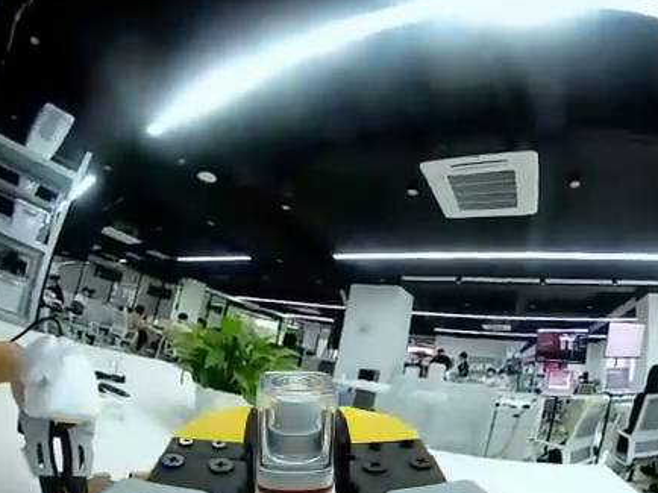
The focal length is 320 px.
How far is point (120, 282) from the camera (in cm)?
503.9
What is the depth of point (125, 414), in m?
0.686
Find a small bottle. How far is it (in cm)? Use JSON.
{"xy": [297, 464], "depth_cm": 9.3}
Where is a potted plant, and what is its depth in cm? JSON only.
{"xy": [226, 358], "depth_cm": 80.0}
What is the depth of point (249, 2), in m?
1.381
